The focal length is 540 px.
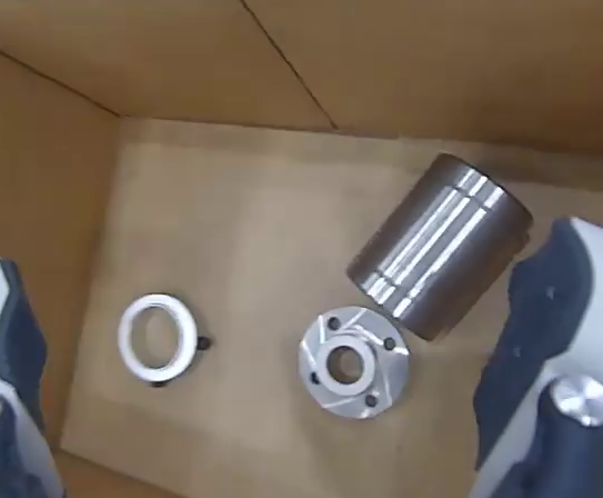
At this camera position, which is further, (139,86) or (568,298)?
(139,86)

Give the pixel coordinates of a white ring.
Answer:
(159, 336)

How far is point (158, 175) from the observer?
1.069 ft

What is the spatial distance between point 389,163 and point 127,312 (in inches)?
6.98

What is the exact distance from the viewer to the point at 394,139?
284mm

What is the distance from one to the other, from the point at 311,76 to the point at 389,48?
0.150ft

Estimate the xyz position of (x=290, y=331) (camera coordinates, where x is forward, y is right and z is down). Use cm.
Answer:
(29.3, -0.9, 4.6)

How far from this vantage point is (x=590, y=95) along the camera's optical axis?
18.9 centimetres

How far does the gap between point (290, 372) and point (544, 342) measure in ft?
0.706

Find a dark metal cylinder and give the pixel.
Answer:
(441,248)

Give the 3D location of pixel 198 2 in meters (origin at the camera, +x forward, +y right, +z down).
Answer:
(0.170, -0.035, -0.081)

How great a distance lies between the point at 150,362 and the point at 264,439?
0.276ft

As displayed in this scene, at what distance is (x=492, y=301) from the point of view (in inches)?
10.42

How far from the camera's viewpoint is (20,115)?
0.846 ft

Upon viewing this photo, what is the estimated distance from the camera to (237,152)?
0.311 metres

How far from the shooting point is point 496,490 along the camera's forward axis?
3.00 inches

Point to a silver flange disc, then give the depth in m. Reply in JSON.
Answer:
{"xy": [352, 365], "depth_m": 0.274}

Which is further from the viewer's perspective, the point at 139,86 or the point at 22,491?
the point at 139,86

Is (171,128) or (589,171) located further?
(171,128)

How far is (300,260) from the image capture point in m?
0.295
